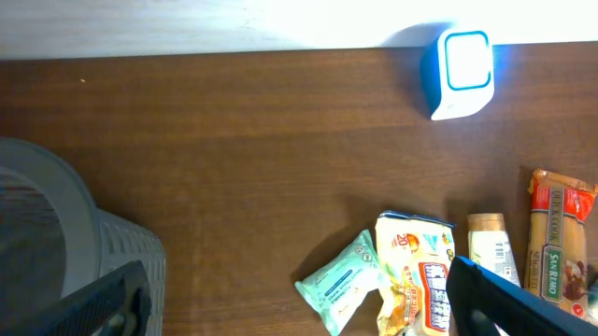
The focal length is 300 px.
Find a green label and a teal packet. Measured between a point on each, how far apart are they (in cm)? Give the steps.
Green label: at (553, 253), depth ≈ 44.4 cm
Teal packet: at (334, 288), depth ≈ 41.3 cm
Offset across the image ≈ 33.0 cm
Depth offset = 44.4 - 41.3 = 3.1 cm
Total distance = √(offset across the image² + depth offset²) = √(33.0² + 3.1²) = 33.1 cm
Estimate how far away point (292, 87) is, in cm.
50.8
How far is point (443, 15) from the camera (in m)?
0.472
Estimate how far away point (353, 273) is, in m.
0.414
